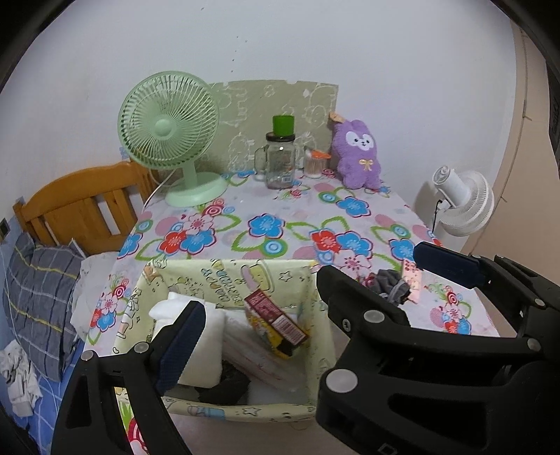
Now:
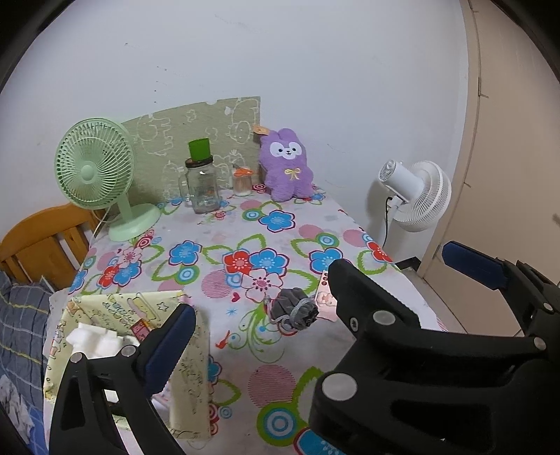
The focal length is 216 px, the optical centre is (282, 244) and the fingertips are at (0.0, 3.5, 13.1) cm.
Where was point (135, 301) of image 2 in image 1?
[252, 269]
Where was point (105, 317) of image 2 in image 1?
[194, 287]
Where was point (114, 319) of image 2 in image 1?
[208, 289]
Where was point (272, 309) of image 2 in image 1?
[370, 287]
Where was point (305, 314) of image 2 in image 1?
[403, 292]
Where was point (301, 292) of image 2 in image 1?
[397, 273]
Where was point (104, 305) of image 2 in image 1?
[203, 272]
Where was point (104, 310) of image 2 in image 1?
[199, 279]
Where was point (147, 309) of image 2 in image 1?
[264, 279]
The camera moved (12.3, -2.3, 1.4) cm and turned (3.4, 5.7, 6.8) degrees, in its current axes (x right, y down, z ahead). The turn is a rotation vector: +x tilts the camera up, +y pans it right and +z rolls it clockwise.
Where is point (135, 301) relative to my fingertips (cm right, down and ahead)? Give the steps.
Match in image 1: (252, 269)
Lens distortion: too large to triangulate
Depth by eye: about 20.2 cm
Right of the camera: about -17.0 cm
Down from the camera: about 6.7 cm
Offset = (right, down, depth) - fingertips = (-17.0, 6.7, 20.2) - (0.0, 3.5, 13.1) = (-17.0, 3.2, 7.1) cm
Would closing now pinch that exact spot? no
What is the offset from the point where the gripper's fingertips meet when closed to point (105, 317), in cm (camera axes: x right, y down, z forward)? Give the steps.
Match in image 1: (194, 287)
Lens distortion: too large to triangulate
Depth by eye: about 20.6 cm
Right of the camera: about -24.1 cm
Down from the camera: about 10.0 cm
Offset = (right, down, depth) - fingertips = (-24.1, 10.0, 20.6) - (0.0, 3.5, 13.1) = (-24.1, 6.5, 7.5) cm
Would closing now pinch that exact spot? no
